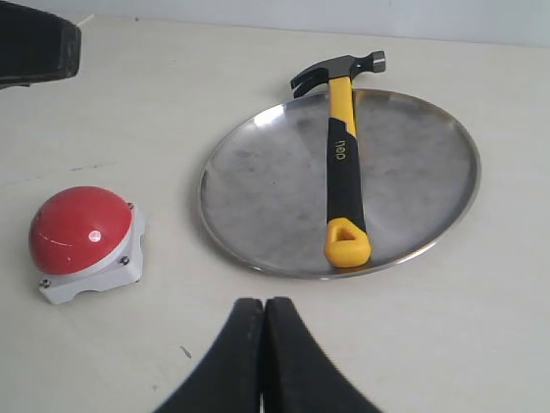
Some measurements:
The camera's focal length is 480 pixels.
Estimate the distance from the camera to pixel x=50, y=251. Report lengths in metres. Digits only. Answer: 0.372
If you measured from the camera, how much farther would pixel x=498, y=79 be than pixel x=184, y=265, in metres? Digits only. Answer: 0.089
Which sits closer to the camera, pixel x=371, y=391 or pixel x=357, y=74, in this frame? Answer: pixel x=371, y=391
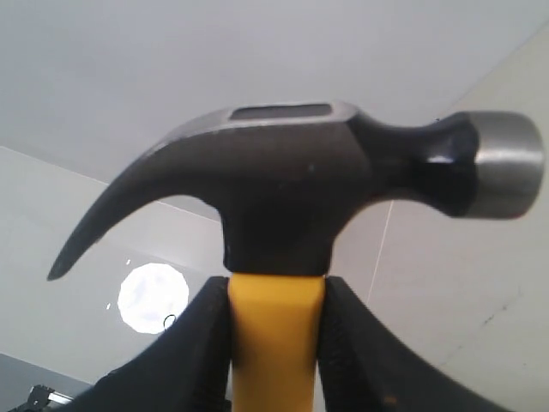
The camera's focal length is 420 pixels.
Estimate the distance from the camera to pixel x=26, y=86. Report lengths in metres. Digits only. Answer: 1.014
If you measured from the camera, how much farther would pixel x=114, y=341 be than pixel x=388, y=160, in metres? Digits only. Answer: 1.162
Which sits closer to the camera, pixel x=188, y=245 or pixel x=443, y=75, in this frame? Answer: pixel x=443, y=75
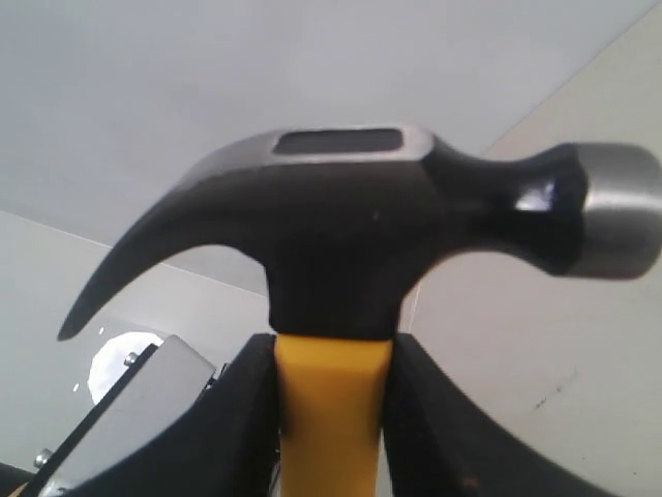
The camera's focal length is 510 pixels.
Estimate the distance from the camera to pixel x=342, y=458. Report lengths in metres. Digits only. Answer: 0.104
Which sits closer to the camera, pixel x=628, y=363 or pixel x=142, y=69, in this frame? Answer: pixel x=628, y=363
